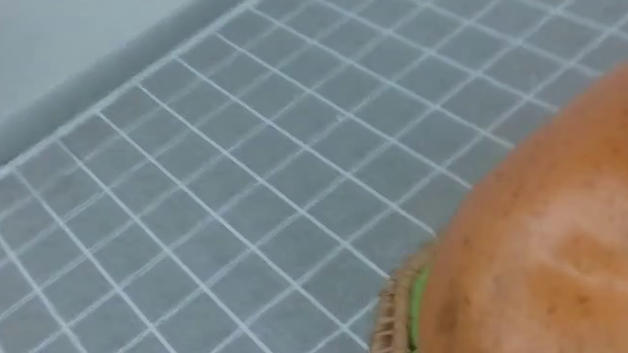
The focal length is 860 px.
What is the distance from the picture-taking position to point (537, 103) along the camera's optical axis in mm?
608

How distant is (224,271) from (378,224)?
111 mm

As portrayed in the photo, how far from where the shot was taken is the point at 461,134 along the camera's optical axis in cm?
61.0

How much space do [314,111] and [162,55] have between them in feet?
0.868

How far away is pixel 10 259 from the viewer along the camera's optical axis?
2.225 feet

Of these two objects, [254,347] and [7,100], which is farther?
[7,100]

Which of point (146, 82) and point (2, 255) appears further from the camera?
point (146, 82)

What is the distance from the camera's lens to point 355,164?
625 millimetres

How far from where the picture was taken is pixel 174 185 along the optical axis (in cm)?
68.0

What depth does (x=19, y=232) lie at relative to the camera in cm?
70.3

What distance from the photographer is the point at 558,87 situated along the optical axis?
2.015 ft

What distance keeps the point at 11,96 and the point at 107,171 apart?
8.06 inches

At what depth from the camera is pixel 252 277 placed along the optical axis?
1.881 feet

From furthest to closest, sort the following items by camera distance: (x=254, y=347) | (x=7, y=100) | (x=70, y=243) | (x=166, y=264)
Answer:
(x=7, y=100), (x=70, y=243), (x=166, y=264), (x=254, y=347)

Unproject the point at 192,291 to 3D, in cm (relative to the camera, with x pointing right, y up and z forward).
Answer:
(-8.2, -7.8, 58.3)

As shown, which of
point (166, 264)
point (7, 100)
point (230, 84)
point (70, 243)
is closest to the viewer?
point (166, 264)

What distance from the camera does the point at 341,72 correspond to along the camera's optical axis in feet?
2.366

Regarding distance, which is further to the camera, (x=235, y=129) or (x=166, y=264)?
(x=235, y=129)

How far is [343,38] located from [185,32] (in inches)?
8.77

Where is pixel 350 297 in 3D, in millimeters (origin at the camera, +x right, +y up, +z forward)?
(22, -75, 529)

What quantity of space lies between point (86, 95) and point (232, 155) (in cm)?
25.8

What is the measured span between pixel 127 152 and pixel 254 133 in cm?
11.8

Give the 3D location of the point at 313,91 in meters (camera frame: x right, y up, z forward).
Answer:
(-0.001, 0.069, 0.716)
